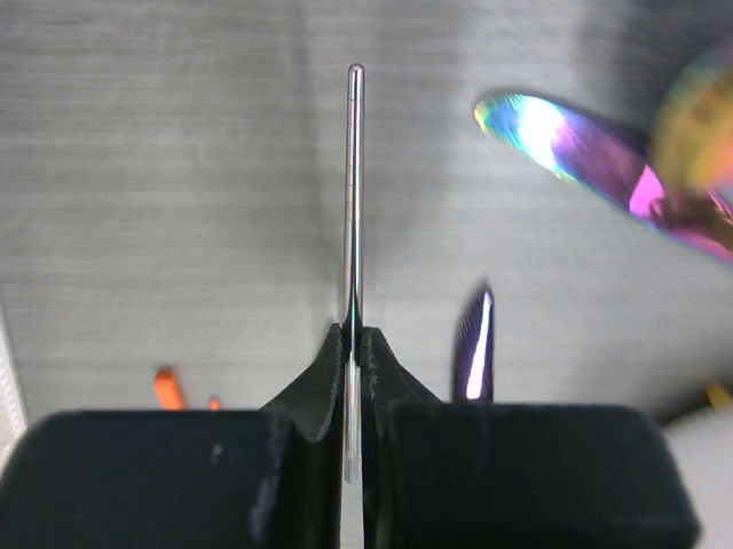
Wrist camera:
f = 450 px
Where along the depth axis is the point at (253, 293), counting from the camera?
A: 0.273 metres
B: 0.059 metres
C: 0.099 metres
D: 0.164 metres
D
Where along the depth axis is the point at (423, 174), counting from the camera?
A: 0.135 metres
B: 0.077 metres
A
Where along the depth axis is the point at (504, 217), counting from the camera?
A: 0.146 metres
B: 0.070 metres
A
